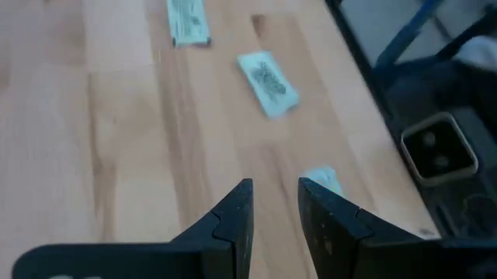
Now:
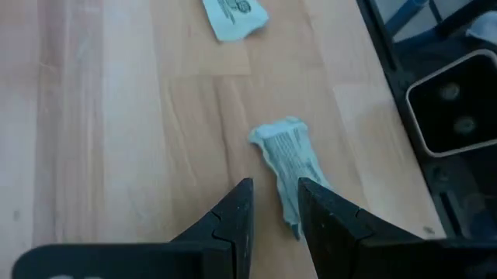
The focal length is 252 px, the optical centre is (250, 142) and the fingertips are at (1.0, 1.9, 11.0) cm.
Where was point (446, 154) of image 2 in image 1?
[433, 180]
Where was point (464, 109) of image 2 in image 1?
[440, 150]
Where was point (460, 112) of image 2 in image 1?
[438, 152]
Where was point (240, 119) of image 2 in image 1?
[290, 171]
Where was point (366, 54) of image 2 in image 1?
[369, 109]
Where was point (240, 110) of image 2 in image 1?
[289, 164]
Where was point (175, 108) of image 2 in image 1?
[249, 168]
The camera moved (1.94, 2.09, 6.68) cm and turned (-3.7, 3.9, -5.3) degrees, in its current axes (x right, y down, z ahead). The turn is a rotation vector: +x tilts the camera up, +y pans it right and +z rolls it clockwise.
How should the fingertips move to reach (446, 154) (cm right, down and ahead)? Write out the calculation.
Same point in image 1: (433, 180)
Lens distortion: small
Without the rotation = (433, 180) rotated by (3.7, -3.9, 5.3) degrees = (403, 177)
Shift in x = 403 − 446 = -43 px
Pixels from centre = 403 − 250 = 153 px
Depth = (focal length × move right − pixels from centre × move ahead) ÷ shift = (252 × 1.94 − 153 × 6.68) ÷ (-43) = (488.88 − 1022.04) ÷ (-43) = -533.16 ÷ (-43) = 12.4 cm
Right of the camera = (x − centre x) × depth ÷ focal length = (446 − 250) × 12.4 ÷ 252 = 9.6 cm
Down from the camera = (y − centre y) × depth ÷ focal length = (154 − 142) × 12.4 ÷ 252 = 0.6 cm
Offset = (right, down, depth) − fingertips = (9.6, 0.6, 12.4) − (1.0, 1.9, 11.0) = (8.6, -1.3, 1.4) cm
If I closed now, would that point be between the fingertips? no
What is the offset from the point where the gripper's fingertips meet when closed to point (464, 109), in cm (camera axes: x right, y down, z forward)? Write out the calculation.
Same point in image 1: (440, 150)
Lens distortion: small
Without the rotation = (440, 150) rotated by (3.7, -3.9, 5.3) degrees = (413, 150)
Shift in x = 413 − 464 = -51 px
Pixels from centre = 413 − 250 = 163 px
Depth = (focal length × move right − pixels from centre × move ahead) ÷ shift = (252 × 1.94 − 163 × 6.68) ÷ (-51) = (488.88 − 1088.84) ÷ (-51) = -599.96 ÷ (-51) = 11.8 cm
Right of the camera ≈ 10.2 cm
Down from the camera ≈ -1.6 cm
Offset = (right, down, depth) − fingertips = (10.2, -1.6, 11.8) − (1.0, 1.9, 11.0) = (9.2, -3.5, 0.8) cm
If I closed now, would that point be between the fingertips? no
